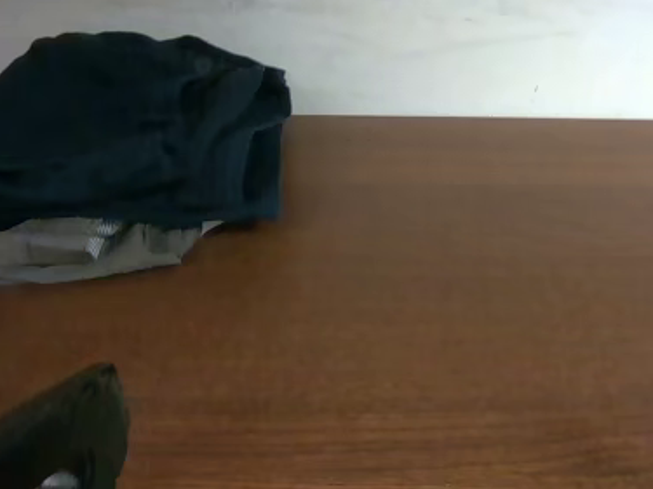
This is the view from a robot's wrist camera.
| forward fingertip travel left to the dark navy-blue fabric garment at x=101, y=152 (centimeters) | 27 |
| depth at the grey-olive fabric garment at x=60, y=249 (centimeters) | 36 |
| left or right from the jaws to the dark navy-blue fabric garment at x=101, y=152 | left |
| the grey-olive fabric garment at x=60, y=249 left or right of hand | left |
